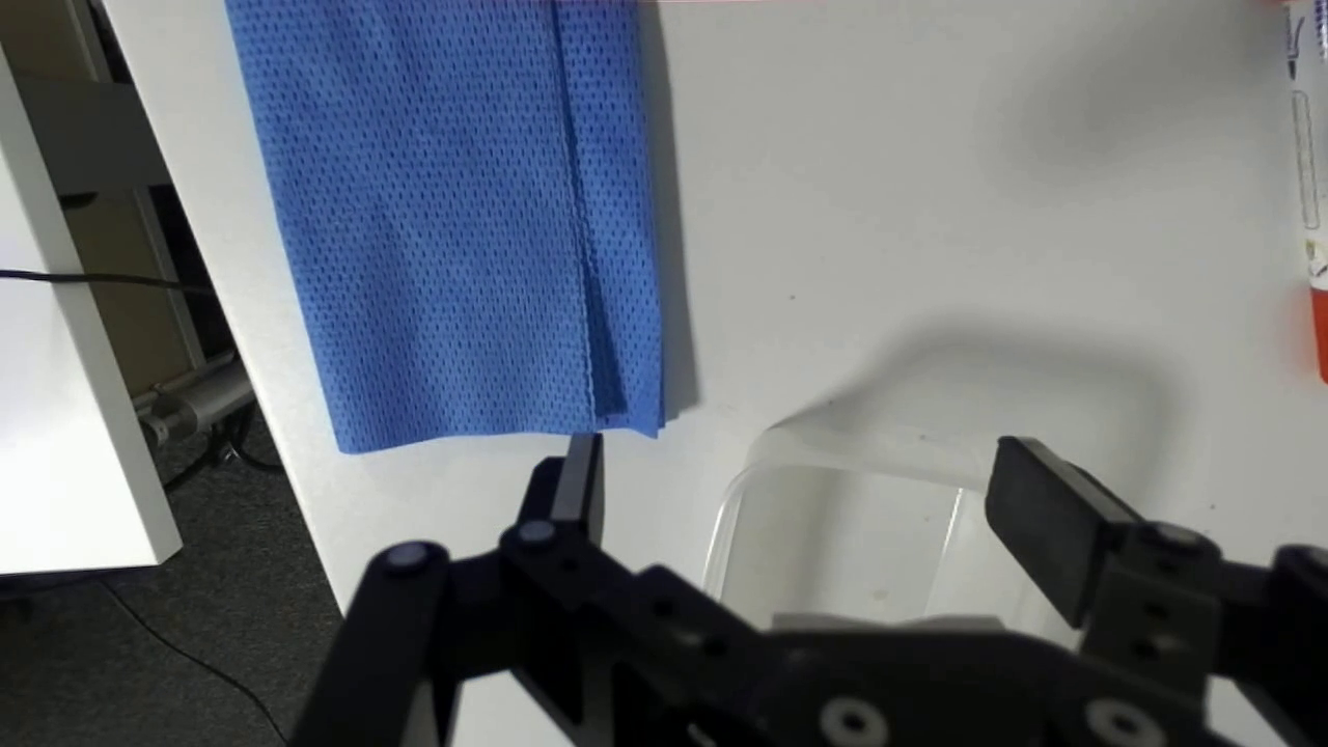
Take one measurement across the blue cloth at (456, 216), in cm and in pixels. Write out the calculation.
Actual size ≈ 13.1 cm
Edge pixels: (280, 227), (651, 205)
Apparent size = sqrt((651 - 280)^2 + (227 - 205)^2) = 372 px
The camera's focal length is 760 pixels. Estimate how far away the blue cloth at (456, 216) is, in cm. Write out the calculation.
Distance = focal length * actual size / apparent size = 760 * 13.1 / 372 = 26.8 cm
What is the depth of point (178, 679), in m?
1.65
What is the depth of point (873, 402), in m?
0.29
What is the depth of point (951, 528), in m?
0.30
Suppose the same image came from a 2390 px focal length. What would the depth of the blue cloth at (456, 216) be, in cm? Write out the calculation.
Distance = focal length * actual size / apparent size = 2390 * 13.1 / 372 = 84.2 cm
